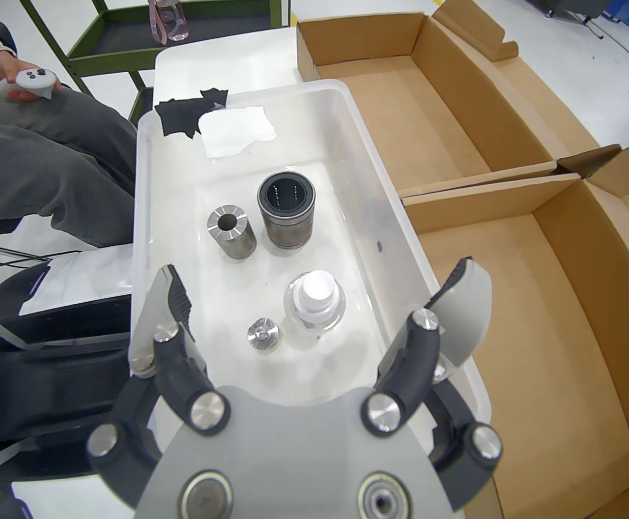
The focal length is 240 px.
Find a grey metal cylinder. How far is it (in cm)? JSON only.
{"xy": [228, 222], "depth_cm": 22.6}
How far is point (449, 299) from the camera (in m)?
0.085
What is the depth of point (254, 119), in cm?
23.5
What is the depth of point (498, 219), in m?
0.275
